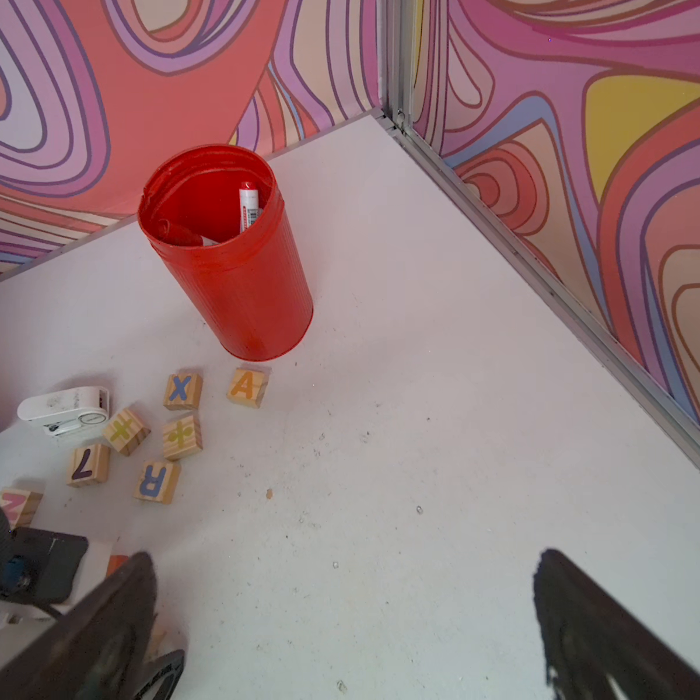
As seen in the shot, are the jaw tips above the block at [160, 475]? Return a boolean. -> False.
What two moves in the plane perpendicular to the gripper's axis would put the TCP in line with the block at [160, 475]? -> Left by 16.8 cm and down by 15.7 cm.
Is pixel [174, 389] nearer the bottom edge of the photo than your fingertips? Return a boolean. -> False.
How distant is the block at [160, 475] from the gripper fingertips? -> 30.4 cm.
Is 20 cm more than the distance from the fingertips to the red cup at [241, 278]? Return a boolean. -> False
